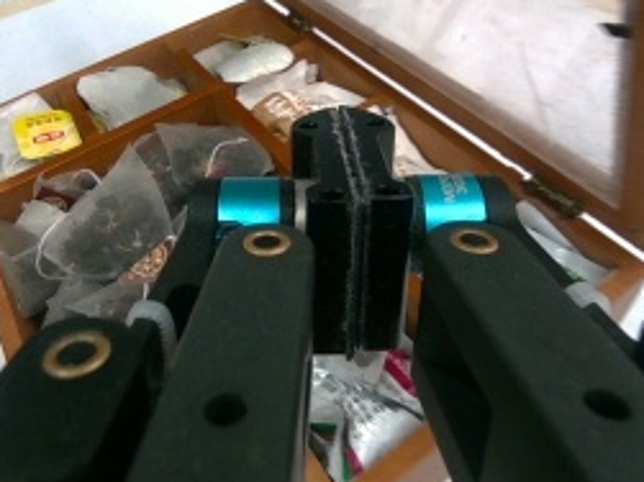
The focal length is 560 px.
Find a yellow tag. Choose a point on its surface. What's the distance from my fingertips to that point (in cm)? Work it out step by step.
Where the fingertips would meet: at (336, 218), depth ≈ 11.2 cm
Yellow tag: at (44, 129), depth ≈ 27.4 cm
Forward = object depth - fingertip depth = 27.4 - 11.2 = 16.2 cm
Right of the fingertips ≈ -13.1 cm
Down from the fingertips ≈ -3.5 cm
Straight-line distance = √(forward² + right² + down²) = √(16.2² + (-13.1)² + (-3.5)²) = 21.1 cm
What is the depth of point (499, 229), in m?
0.08
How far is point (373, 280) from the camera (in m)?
0.10
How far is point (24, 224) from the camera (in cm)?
24.6
